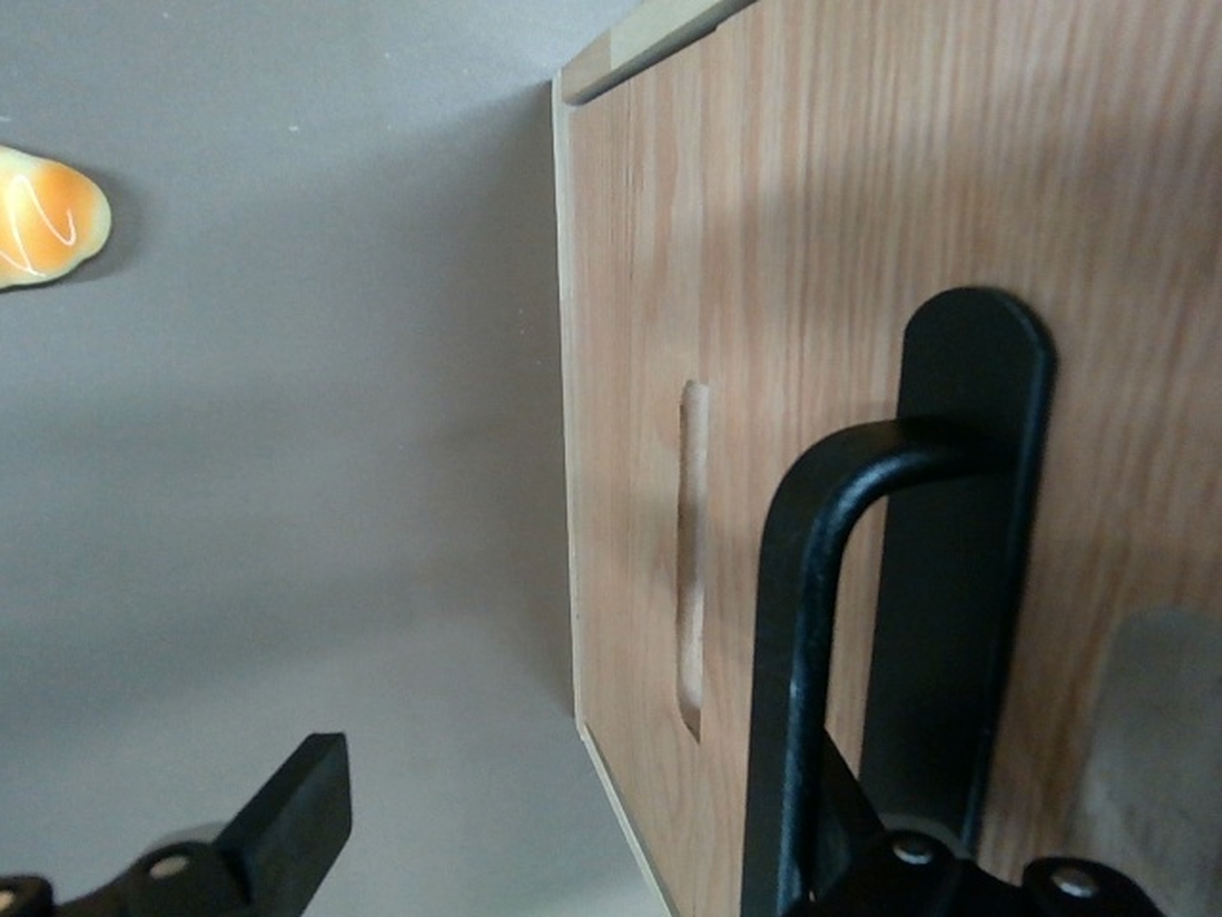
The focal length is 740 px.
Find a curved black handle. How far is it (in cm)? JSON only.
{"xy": [799, 633], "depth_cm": 11.6}
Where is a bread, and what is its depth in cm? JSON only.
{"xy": [44, 214], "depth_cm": 25.7}
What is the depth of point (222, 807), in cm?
36.7
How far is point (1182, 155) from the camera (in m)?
0.086
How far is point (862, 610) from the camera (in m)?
0.150
